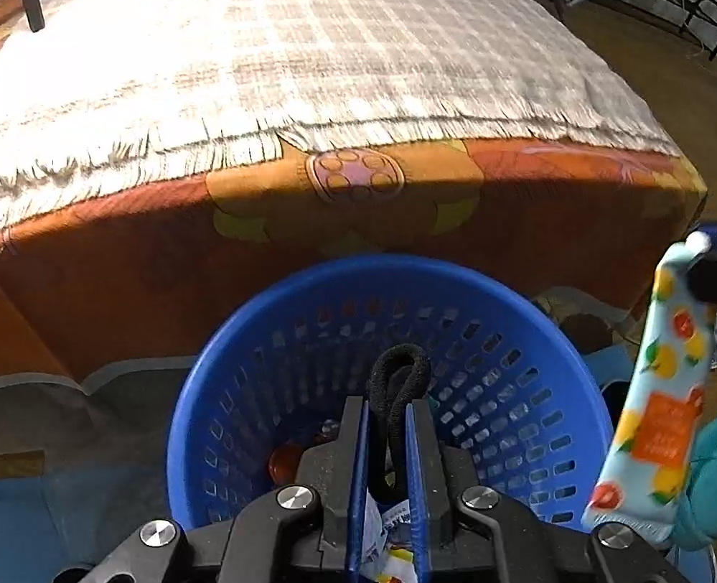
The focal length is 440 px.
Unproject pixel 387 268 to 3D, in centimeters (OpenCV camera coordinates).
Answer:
(1.7, -1.4, 27.0)

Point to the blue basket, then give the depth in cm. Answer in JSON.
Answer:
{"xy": [239, 391], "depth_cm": 26.8}

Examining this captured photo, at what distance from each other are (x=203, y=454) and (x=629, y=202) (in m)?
0.373

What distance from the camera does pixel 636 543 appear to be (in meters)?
0.058

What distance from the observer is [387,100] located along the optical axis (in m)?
0.278

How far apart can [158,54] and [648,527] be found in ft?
1.286

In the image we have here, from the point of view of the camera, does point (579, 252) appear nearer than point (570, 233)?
No

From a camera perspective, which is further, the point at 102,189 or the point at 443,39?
the point at 443,39

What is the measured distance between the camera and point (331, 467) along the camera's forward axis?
9.3 centimetres

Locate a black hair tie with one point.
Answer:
(397, 381)

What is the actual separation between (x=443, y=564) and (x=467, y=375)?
0.287m

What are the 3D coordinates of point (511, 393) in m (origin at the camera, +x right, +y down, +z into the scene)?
(0.115, 0.077, 0.313)

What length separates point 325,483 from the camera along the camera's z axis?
0.288ft

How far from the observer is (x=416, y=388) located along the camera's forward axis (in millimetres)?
124

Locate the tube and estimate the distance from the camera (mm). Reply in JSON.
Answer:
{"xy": [655, 391], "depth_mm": 117}

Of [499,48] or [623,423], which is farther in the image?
[499,48]

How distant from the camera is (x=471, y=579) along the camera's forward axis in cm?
6.5

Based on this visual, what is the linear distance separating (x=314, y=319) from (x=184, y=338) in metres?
0.108

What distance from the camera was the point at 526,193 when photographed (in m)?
0.281

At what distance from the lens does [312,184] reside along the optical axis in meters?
0.232
